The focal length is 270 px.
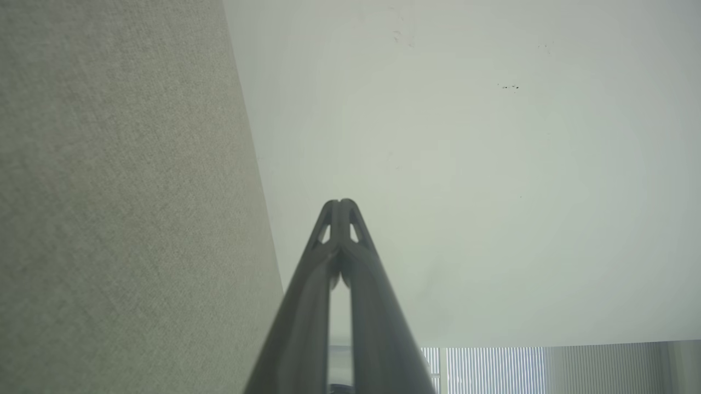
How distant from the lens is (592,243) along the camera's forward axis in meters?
0.786

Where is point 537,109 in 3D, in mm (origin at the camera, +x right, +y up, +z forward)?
(424, 180, 592)

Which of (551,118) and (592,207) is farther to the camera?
(592,207)

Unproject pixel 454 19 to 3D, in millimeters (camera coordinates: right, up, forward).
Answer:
(199, 321, 498)

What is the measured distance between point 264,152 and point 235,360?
1.578ft

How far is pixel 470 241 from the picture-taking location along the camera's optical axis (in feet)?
2.716

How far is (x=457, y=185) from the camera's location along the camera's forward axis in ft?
2.357

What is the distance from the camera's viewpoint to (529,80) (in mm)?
557

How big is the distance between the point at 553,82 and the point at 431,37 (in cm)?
28.8

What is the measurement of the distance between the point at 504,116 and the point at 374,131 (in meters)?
0.299

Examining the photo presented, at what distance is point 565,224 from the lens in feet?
2.543

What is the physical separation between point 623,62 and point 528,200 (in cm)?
37.3

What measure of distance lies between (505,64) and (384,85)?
9.93 inches

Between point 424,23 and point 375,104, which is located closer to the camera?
point 424,23

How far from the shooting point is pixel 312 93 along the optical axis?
0.586m

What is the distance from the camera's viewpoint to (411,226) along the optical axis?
80.6 centimetres

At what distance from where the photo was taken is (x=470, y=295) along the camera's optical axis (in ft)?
2.921

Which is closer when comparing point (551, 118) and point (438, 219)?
point (551, 118)

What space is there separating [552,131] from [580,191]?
230mm

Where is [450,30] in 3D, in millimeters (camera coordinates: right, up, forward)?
(194, 307, 509)

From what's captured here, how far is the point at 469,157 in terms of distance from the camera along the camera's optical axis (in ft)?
2.192
